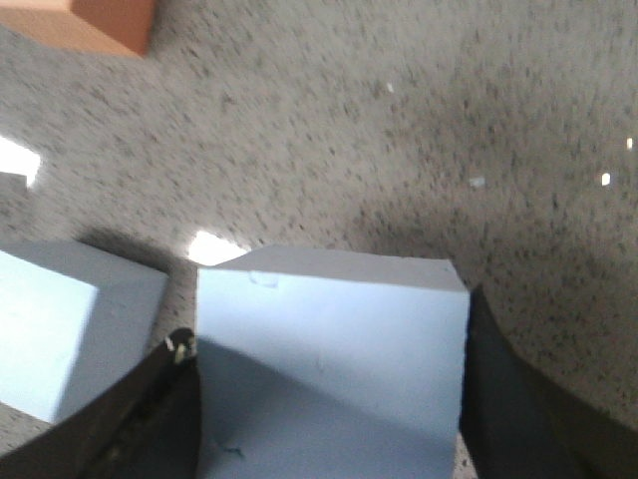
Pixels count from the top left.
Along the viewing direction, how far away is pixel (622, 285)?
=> 21.3 cm
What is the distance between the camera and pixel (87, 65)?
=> 26.7 cm
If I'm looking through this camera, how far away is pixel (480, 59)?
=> 22.8 cm
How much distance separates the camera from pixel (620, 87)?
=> 21.6 cm
